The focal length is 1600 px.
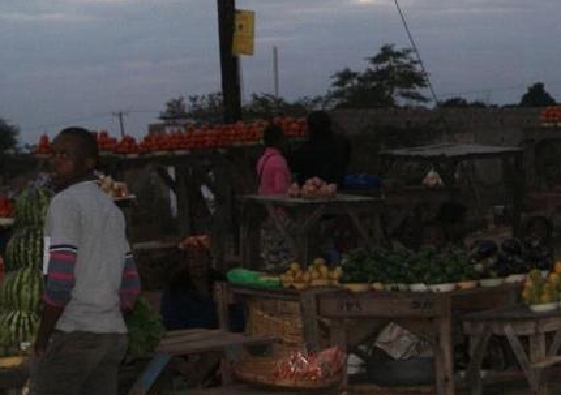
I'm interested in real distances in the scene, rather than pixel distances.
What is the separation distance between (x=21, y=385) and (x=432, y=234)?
5.65 m

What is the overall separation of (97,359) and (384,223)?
10.9 meters

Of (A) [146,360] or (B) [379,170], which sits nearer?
(A) [146,360]

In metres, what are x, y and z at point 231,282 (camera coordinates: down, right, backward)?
(0.69, -0.39, -13.07)

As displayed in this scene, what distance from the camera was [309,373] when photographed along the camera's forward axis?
10492 millimetres

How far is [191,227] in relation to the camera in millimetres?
19893

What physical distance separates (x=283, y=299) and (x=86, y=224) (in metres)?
4.28

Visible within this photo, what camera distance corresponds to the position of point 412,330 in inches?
438

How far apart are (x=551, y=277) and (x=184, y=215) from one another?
9.19 m

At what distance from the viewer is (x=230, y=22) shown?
18.6 m

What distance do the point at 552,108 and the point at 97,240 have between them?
14431mm

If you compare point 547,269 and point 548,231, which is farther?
point 548,231

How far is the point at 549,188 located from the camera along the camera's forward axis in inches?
887

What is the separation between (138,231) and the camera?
78.5ft

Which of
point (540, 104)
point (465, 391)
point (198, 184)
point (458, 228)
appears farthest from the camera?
point (540, 104)

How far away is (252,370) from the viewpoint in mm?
10604

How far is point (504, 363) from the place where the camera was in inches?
524

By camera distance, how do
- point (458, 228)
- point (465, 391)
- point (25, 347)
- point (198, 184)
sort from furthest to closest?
1. point (198, 184)
2. point (458, 228)
3. point (465, 391)
4. point (25, 347)

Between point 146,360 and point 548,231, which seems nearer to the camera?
point 146,360

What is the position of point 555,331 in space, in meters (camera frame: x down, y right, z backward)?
(0.98, 2.00, -11.56)

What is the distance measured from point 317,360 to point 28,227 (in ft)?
6.82

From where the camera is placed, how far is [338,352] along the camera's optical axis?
1080 cm

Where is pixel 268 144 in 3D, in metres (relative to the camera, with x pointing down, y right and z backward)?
(-0.55, -0.13, -16.46)
